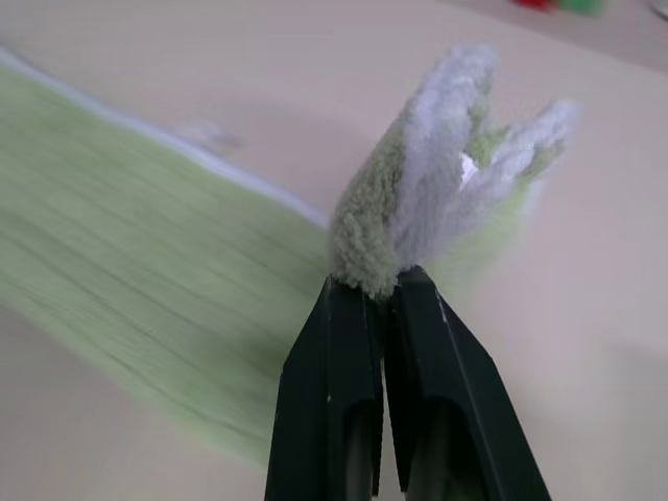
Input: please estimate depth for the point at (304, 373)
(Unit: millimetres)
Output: Around 64 millimetres.
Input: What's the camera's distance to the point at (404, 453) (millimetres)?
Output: Around 68 millimetres.
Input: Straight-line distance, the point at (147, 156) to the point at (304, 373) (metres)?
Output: Around 0.202 metres.
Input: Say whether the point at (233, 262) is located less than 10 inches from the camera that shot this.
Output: Yep.
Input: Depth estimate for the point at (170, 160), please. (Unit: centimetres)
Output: Around 22.6 centimetres.
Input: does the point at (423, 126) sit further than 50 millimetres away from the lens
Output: Yep.
